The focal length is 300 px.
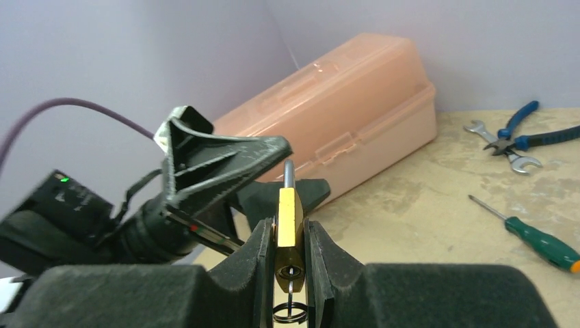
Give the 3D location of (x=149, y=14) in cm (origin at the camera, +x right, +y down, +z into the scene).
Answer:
(-29.0, -30.6, 58.3)

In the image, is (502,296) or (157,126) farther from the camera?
(157,126)

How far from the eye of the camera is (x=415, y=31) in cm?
57.8

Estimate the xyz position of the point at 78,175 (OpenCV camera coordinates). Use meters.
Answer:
(-0.394, 0.014, 0.533)

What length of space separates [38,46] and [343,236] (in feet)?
1.952

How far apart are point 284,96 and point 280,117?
8.3cm

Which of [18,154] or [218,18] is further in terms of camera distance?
[218,18]

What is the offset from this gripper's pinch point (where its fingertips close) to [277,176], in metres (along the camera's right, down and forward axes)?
(-0.026, -0.013, 0.306)

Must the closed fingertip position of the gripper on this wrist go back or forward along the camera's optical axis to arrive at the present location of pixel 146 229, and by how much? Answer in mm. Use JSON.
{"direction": "forward", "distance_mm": 88}

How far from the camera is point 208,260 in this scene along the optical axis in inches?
25.19

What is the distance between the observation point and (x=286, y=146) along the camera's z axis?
0.616 ft

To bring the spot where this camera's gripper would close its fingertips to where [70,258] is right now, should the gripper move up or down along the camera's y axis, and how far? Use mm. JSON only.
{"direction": "down", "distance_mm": 43}

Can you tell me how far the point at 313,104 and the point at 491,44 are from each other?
0.331 meters

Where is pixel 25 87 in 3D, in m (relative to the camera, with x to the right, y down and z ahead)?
(-0.436, -0.131, 0.474)

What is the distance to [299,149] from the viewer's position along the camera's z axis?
512 mm

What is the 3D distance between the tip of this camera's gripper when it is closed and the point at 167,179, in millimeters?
101

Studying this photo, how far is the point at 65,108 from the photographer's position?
510 mm

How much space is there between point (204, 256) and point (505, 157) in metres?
0.607

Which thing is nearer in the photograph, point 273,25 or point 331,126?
point 331,126

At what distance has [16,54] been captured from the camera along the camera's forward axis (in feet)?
1.525

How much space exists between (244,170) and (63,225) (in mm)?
150

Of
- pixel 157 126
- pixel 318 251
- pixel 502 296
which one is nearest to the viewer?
pixel 502 296

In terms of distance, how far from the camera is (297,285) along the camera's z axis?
0.393 feet

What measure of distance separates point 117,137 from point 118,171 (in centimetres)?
6.5

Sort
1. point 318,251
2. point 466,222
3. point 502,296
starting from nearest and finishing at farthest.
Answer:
point 502,296, point 318,251, point 466,222

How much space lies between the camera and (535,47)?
475 mm

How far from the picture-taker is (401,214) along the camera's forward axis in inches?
19.31
